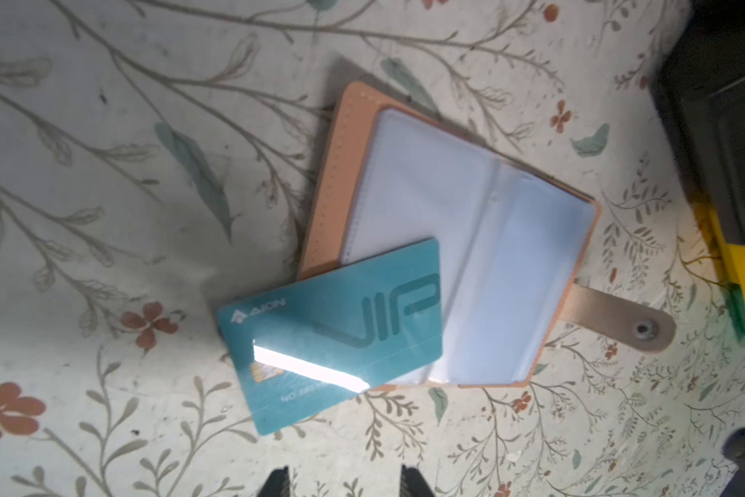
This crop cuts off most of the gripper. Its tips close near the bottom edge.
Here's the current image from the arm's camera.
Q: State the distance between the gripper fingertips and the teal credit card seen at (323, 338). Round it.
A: around 5 centimeters
